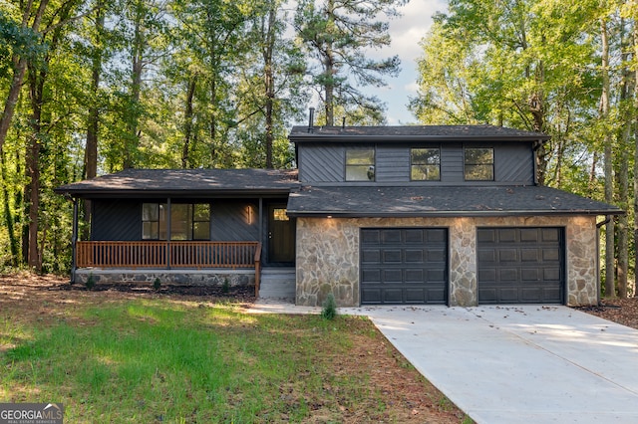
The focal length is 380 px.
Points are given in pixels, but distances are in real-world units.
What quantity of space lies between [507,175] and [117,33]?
598 inches

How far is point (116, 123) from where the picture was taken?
16.6m

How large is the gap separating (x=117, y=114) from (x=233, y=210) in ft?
23.8

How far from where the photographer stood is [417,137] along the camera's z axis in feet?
39.9

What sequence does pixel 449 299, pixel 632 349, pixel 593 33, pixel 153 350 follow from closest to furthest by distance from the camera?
pixel 153 350, pixel 632 349, pixel 449 299, pixel 593 33

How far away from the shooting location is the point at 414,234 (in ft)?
32.9

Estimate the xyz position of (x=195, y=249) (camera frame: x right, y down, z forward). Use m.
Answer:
(-4.09, 1.24, 12.76)

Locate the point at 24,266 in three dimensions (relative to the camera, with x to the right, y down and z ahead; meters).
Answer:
(-12.56, 2.32, 16.38)

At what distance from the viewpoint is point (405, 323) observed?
26.3ft

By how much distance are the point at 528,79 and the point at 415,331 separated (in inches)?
508

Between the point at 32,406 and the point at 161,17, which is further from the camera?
the point at 161,17

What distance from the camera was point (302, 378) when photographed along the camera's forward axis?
15.8 ft

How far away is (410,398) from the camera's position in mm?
4316

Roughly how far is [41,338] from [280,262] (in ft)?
27.5

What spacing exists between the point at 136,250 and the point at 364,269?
760cm

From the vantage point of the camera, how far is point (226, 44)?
20.3m

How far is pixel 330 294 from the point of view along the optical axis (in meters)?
9.04

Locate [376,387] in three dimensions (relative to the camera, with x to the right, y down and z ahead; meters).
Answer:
(0.69, 2.11, 4.61)

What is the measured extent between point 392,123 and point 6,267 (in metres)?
22.4

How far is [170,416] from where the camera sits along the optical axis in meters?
3.71

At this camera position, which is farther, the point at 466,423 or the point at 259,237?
the point at 259,237

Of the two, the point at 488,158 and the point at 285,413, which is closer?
the point at 285,413

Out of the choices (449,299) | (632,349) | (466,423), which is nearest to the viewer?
(466,423)
